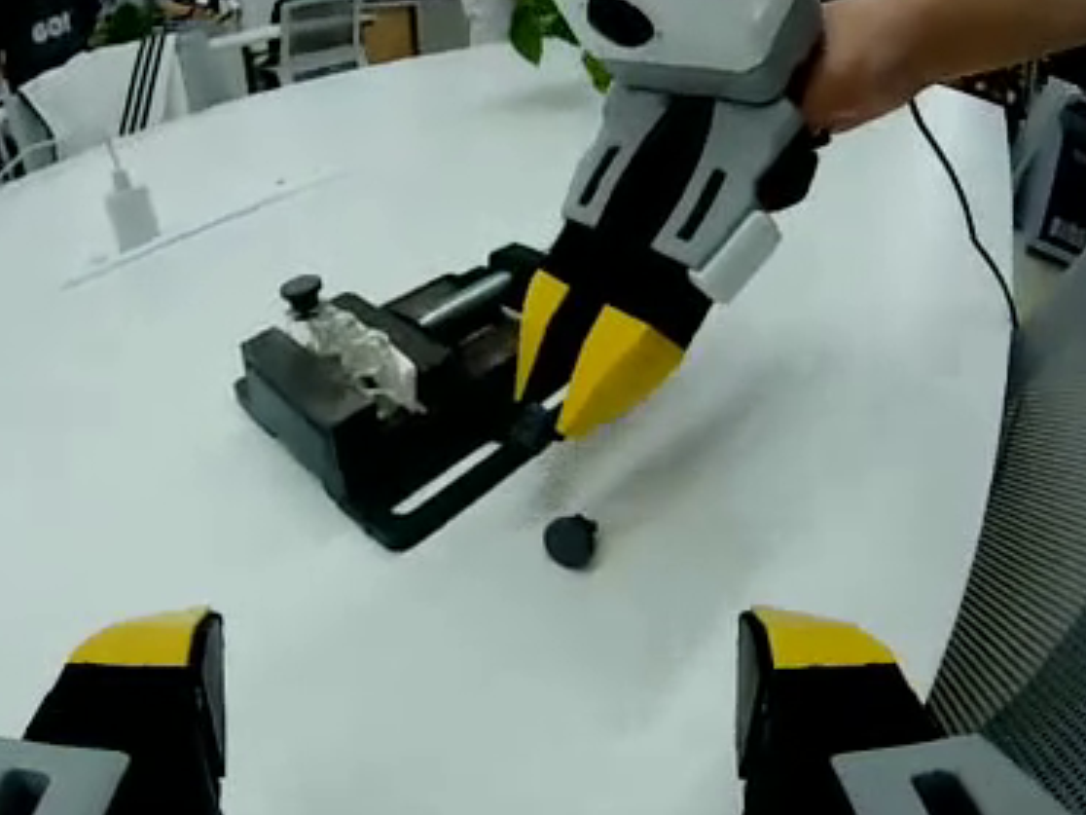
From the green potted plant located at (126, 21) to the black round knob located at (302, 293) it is 3.243 meters.
